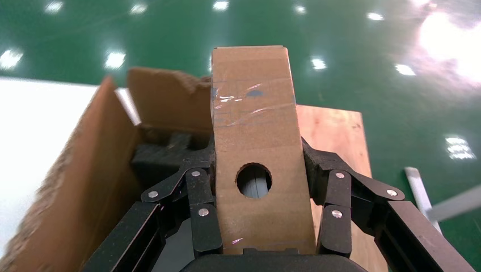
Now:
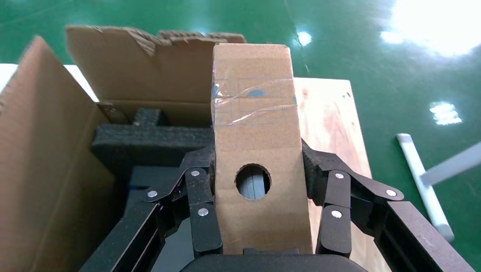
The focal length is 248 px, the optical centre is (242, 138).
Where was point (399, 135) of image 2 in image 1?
[407, 169]
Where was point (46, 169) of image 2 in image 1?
[99, 181]
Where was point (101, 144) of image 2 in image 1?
[139, 162]
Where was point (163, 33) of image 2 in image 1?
[203, 78]
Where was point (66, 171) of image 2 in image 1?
[111, 183]
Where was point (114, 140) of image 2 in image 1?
[151, 159]
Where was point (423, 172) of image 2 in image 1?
[430, 208]
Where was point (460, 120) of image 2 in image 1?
[470, 157]
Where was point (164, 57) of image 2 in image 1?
[201, 96]
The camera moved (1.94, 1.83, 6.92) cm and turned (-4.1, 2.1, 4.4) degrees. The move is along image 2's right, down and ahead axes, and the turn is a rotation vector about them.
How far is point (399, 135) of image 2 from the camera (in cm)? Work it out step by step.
Same point in image 1: (407, 169)
Lens distortion: small
With the camera's turn undone = (407, 169) rotated by (4.1, -2.1, -4.4) degrees = (395, 139)
Shift in x = 395 - 399 = -4 px, too small to triangulate
Depth by eye ≈ 141.3 cm
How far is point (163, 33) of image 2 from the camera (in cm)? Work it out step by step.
Same point in image 1: (203, 78)
Lens distortion: small
With the camera's turn undone = (203, 78) rotated by (4.1, -2.1, -4.4) degrees = (187, 62)
Shift in y = 62 - 33 = 29 px
Pixels from centre = 62 - 138 = -76 px
Depth = (focal length · move down - pixels from centre · move ahead) / shift = (248 · 1.83 - (-76) · 6.92) / 29 = (453.84 - (-525.92)) / 29 = 979.76 / 29 = 33.8 cm
